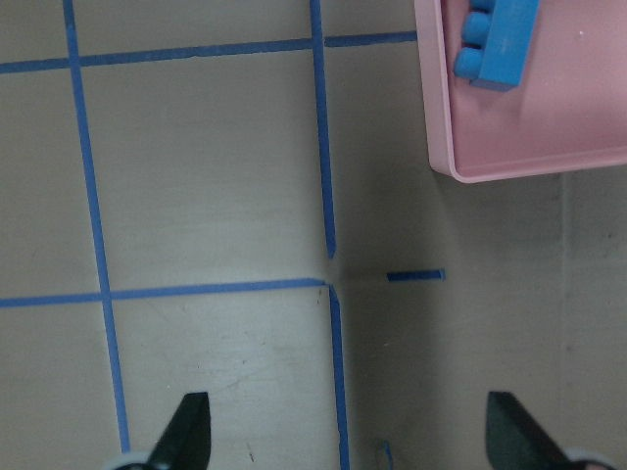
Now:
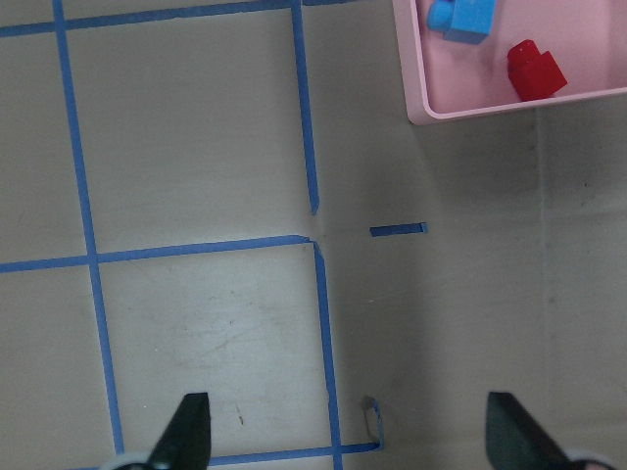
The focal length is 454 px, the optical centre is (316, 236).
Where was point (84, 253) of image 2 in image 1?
[98, 290]
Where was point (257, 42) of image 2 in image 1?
[276, 82]
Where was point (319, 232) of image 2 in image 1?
[335, 276]
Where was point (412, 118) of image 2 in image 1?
[435, 167]
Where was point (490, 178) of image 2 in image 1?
[511, 227]
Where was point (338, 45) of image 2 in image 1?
[360, 87]
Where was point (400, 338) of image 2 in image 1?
[413, 383]
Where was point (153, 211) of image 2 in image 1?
[168, 251]
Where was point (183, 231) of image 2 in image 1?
[198, 271]
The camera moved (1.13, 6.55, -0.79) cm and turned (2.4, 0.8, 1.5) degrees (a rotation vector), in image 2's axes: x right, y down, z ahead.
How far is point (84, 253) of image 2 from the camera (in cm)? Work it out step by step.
Match in image 1: (98, 290)
Lens distortion: small
With the camera's turn undone = (98, 290) rotated by (-2.4, -0.8, -1.5) degrees = (91, 316)
Parallax in y = 316 − 253 = 63 px
Pixels from centre = 316 − 236 = 80 px
Depth = (focal length × move down − pixels from centre × move ahead) ÷ parallax = (454 × 6.55 − 80 × (-0.79)) ÷ 63 = (2973.7 − (-63.2)) ÷ 63 = 3036.9 ÷ 63 = 48.2 cm
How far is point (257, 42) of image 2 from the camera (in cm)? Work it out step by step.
Match in image 1: (276, 82)
Lens distortion: small
With the camera's turn undone = (276, 82) rotated by (-2.4, -0.8, -1.5) degrees = (266, 104)
Parallax in y = 104 − 42 = 62 px
Pixels from centre = 104 − 236 = -132 px
Depth = (focal length × move down − pixels from centre × move ahead) ÷ parallax = (454 × 6.55 − (-132) × (-0.79)) ÷ 62 = (2973.7 − 104.28) ÷ 62 = 2869.42 ÷ 62 = 46.3 cm
